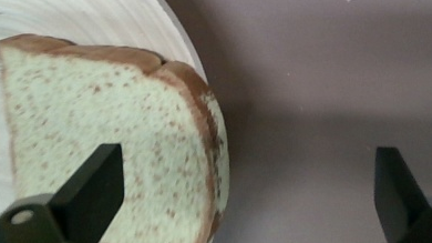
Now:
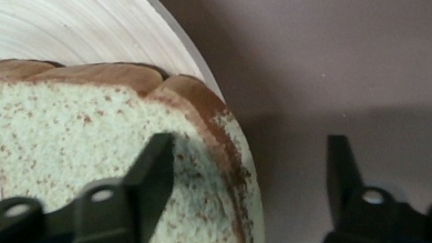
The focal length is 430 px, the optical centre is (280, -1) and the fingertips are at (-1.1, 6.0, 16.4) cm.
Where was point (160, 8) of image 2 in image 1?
[165, 7]
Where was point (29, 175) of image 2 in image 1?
[39, 131]
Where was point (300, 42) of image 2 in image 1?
[273, 46]
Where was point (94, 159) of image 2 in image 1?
[99, 121]
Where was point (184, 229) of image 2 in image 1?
[167, 180]
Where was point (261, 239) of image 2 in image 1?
[226, 193]
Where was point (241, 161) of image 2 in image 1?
[217, 131]
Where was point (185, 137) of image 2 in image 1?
[176, 108]
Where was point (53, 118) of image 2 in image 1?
[68, 85]
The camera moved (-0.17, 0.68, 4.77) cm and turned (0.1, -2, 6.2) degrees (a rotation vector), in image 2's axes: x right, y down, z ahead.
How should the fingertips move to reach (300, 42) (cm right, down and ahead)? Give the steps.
Match in image 1: (273, 46)
Lens distortion: small
With the camera's turn undone = (273, 46) rotated by (-0.1, 2, -6.2) degrees = (293, 46)
Disparity in x = 293 − 300 = -7 px, too small to triangulate
Estimated depth ≈ 19.9 cm
Right of the camera = (x − centre x) × depth / focal length = (300 − 280) × 19.9 / 430 = 0.9 cm
Down from the camera = (y − centre y) × depth / focal length = (42 − (-1)) × 19.9 / 430 = 2.0 cm
Offset = (right, down, depth) − fingertips = (0.9, 2.0, 19.9) − (-1.1, 6.0, 16.4) = (2.0, -4.0, 3.5) cm
Would closing now pinch that exact spot? no
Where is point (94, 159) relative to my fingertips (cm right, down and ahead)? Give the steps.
Match in image 1: (99, 121)
Lens distortion: small
With the camera's turn undone = (99, 121) rotated by (-0.1, 2, -6.2) degrees = (130, 138)
Disparity in x = 130 − 94 = 36 px
Pixels from centre = 130 − 280 = -150 px
Depth = (focal length × move right − pixels from centre × move ahead) / disparity = (430 × (-0.17) − (-150) × 4.77) / 36 = (-73.1 − (-715.5)) / 36 = 642.4 / 36 = 17.8 cm
Right of the camera = (x − centre x) × depth / focal length = (94 − 280) × 17.8 / 430 = -7.7 cm
Down from the camera = (y − centre y) × depth / focal length = (159 − (-1)) × 17.8 / 430 = 6.6 cm
Offset = (right, down, depth) − fingertips = (-7.7, 6.6, 17.8) − (-1.1, 6.0, 16.4) = (-6.6, 0.6, 1.4) cm
Would closing now pinch that exact spot? no
